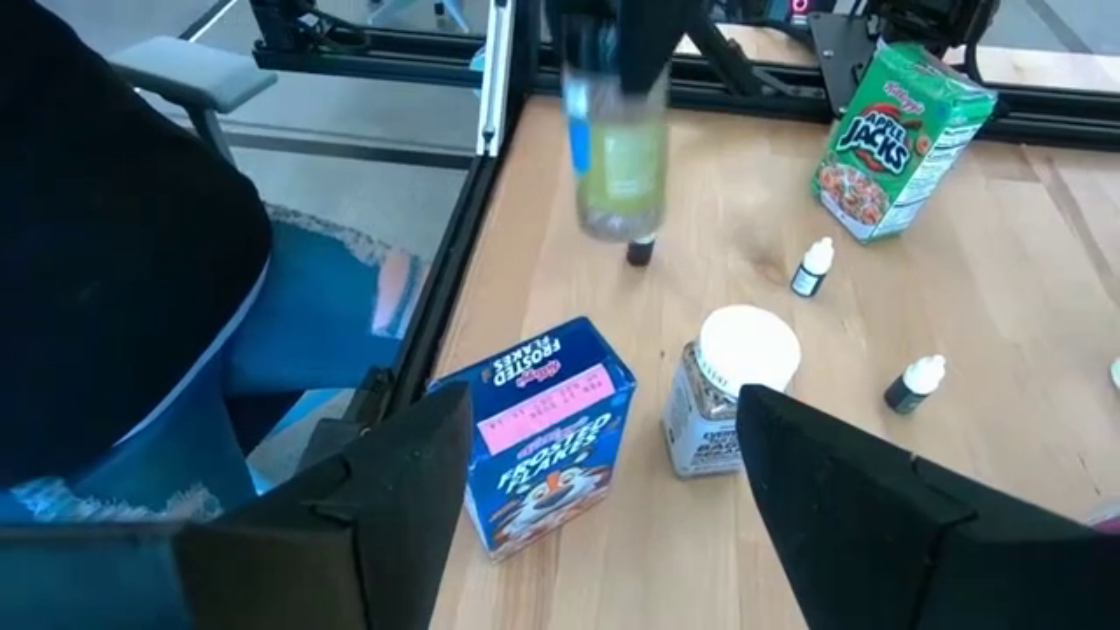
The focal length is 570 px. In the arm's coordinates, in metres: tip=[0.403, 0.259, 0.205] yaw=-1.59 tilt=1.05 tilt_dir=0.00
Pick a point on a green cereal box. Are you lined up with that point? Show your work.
Green cereal box: at (893, 130)
Where the gripper would land, going straight down: below the image
Error right in the image ≈ 0.221 m
Error up in the image ≈ 0.298 m
Image right, in the arm's axes = (cos(yaw), sin(yaw)) = (cos(-1.59), sin(-1.59)) = (-0.019, -1.000)
Image up, in the arm's axes = (-sin(yaw), cos(yaw)) = (1.000, -0.019)
Move = error right × image right + error up × image up = 0.221 × (-0.019, -1.000) + 0.298 × (1.000, -0.019) = (0.294, -0.227) m
Goal = tip + move = (0.403, 0.259) + (0.294, -0.227) = (0.697, 0.032) m
Length of the move = √(0.294² + (-0.227)²) = 0.371 m
Lined up (within 0.02 m)? 0.371 ≥ 0.02, so no
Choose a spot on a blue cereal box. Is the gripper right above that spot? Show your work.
Blue cereal box: at (552, 429)
Where the gripper would land, going straight down: below the image
Error right in the image ≈ -0.014 m
Error up in the image ≈ 0.049 m
Image right, in the arm's axes = (cos(yaw), sin(yaw)) = (cos(-1.59), sin(-1.59)) = (-0.019, -1.000)
Image up, in the arm's axes = (-sin(yaw), cos(yaw)) = (1.000, -0.019)
Move = error right × image right + error up × image up = -0.014 × (-0.019, -1.000) + 0.049 × (1.000, -0.019) = (0.049, 0.013) m
Goal = tip + move = (0.403, 0.259) + (0.049, 0.013) = (0.452, 0.272) m
Length of the move = √(0.049² + 0.013²) = 0.051 m
Lined up (within 0.02 m)? 0.051 ≥ 0.02, so no
